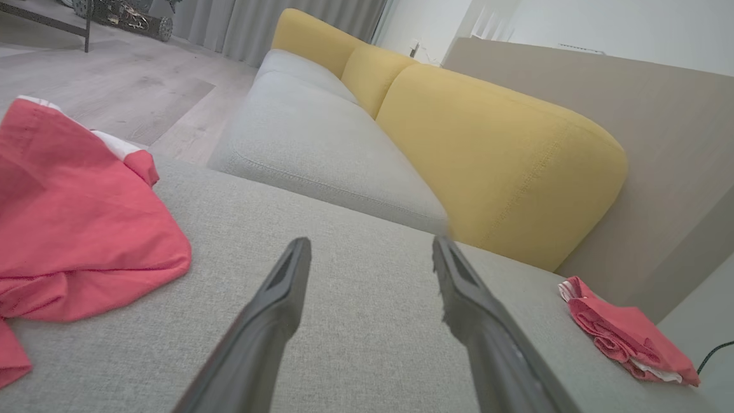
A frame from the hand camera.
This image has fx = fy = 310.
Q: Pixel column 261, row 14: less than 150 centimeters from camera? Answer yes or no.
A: no
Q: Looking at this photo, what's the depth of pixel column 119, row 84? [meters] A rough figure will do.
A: about 1.46 meters
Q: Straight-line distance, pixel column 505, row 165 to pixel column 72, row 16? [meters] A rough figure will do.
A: about 3.15 meters
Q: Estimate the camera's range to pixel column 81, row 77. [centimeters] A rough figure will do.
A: about 136 centimeters
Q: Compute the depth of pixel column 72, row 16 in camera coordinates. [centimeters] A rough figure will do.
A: about 219 centimeters
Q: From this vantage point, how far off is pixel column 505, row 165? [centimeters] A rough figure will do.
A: about 73 centimeters
